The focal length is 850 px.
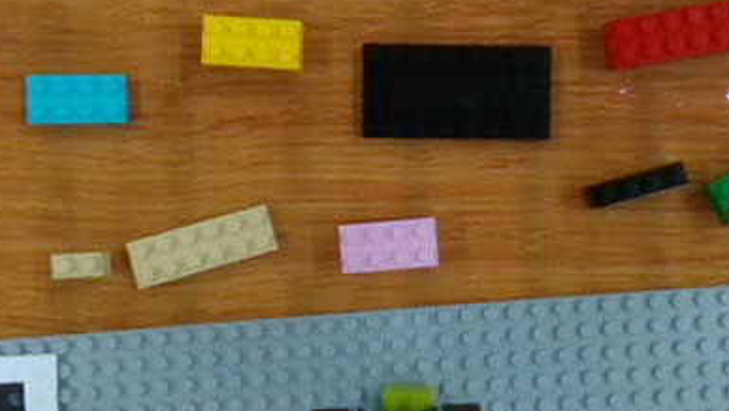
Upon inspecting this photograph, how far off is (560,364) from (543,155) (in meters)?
0.072

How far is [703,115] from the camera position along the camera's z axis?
0.290m

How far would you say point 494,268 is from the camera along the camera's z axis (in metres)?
0.291

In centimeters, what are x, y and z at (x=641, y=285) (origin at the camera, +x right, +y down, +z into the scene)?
(9.5, 2.8, 29.0)

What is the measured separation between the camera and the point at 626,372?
0.287 m

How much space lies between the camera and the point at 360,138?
293 millimetres

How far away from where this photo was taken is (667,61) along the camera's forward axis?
28.6 centimetres

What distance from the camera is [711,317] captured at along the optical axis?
28.7 centimetres

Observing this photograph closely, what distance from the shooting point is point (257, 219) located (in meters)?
0.289

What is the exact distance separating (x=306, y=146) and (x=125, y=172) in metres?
0.062

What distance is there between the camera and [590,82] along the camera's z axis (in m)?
0.291

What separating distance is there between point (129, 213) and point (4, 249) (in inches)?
1.71

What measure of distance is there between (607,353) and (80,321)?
0.589 ft

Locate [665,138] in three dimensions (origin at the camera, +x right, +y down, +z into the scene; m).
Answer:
(0.104, -0.023, 0.290)

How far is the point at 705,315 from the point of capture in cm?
28.7

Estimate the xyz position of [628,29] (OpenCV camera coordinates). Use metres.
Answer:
(0.088, -0.058, 0.279)

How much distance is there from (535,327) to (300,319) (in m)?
0.080

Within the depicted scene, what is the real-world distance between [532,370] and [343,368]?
0.064 metres
